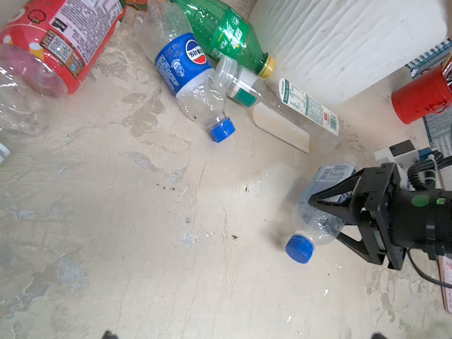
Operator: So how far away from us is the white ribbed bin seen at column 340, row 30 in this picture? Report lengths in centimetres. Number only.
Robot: 31.4
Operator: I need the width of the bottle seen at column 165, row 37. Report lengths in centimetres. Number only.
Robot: 5.4
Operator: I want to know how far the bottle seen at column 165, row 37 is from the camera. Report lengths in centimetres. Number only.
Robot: 27.5
